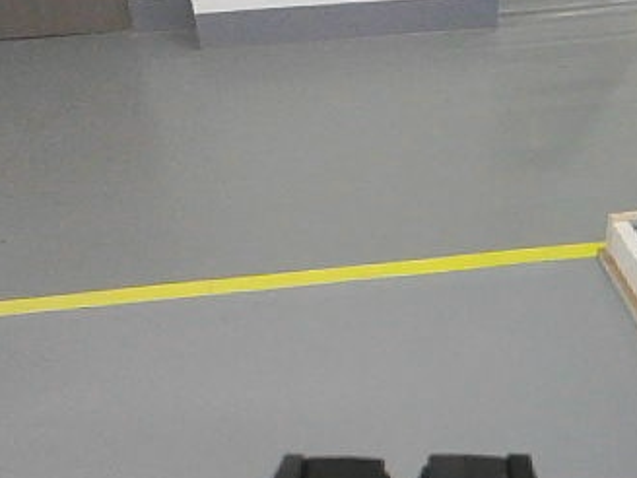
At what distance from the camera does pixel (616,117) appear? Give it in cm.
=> Roughly 236.1 cm.
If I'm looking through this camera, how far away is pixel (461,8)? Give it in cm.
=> About 303.4 cm from the camera.
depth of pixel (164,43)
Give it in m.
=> I'd say 3.148 m.
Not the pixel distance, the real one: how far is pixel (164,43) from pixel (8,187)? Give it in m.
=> Roughly 0.993 m.
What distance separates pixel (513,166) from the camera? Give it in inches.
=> Pixel (513,166) sits about 85.9 in away.
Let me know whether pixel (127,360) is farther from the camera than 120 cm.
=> yep
